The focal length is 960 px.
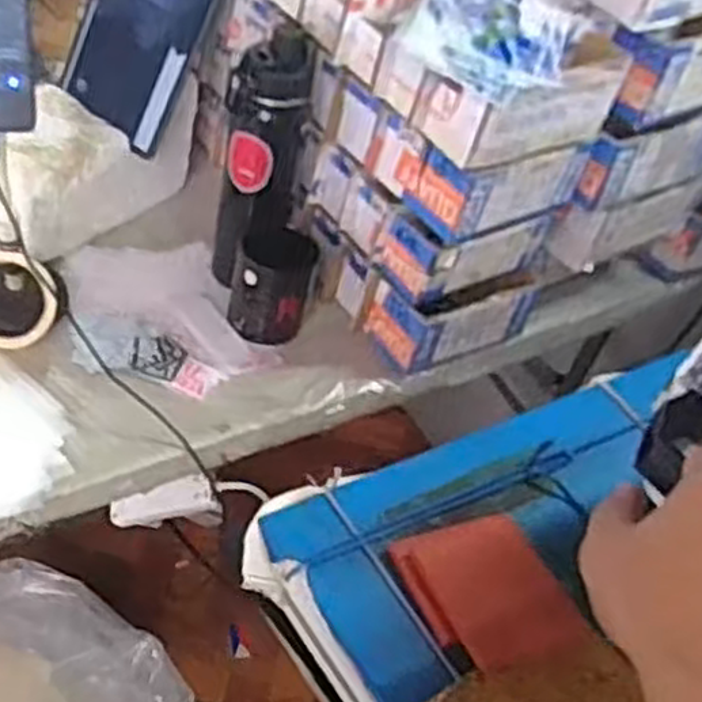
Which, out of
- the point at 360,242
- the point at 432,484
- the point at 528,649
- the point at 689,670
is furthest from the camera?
the point at 360,242

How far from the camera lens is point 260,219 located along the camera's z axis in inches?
40.10

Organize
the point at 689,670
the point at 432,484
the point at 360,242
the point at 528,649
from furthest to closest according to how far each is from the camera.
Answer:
the point at 360,242 → the point at 432,484 → the point at 528,649 → the point at 689,670

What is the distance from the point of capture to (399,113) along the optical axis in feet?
3.045

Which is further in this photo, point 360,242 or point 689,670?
point 360,242

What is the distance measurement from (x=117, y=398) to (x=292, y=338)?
20.8 cm

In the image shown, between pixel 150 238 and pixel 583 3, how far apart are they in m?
0.498

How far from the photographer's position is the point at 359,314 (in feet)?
3.521

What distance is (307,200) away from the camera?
43.56 inches

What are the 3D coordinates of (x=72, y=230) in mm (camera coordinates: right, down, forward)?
(-317, -137, 1076)

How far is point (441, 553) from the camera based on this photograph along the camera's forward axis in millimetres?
629

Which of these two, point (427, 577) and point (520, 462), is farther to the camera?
point (520, 462)

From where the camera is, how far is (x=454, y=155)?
86.7 cm

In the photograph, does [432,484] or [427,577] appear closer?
[427,577]

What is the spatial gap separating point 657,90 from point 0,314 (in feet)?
2.191

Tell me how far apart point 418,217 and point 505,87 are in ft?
0.603

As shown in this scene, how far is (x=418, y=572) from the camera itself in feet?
2.026

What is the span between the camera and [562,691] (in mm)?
561

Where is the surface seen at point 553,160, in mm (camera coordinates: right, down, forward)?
(176, -167, 942)

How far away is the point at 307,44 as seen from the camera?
0.972 m

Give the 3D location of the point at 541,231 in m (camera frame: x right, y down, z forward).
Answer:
(0.183, -0.114, 1.027)

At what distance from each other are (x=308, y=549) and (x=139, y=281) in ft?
1.753

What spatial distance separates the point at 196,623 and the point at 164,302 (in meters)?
0.747
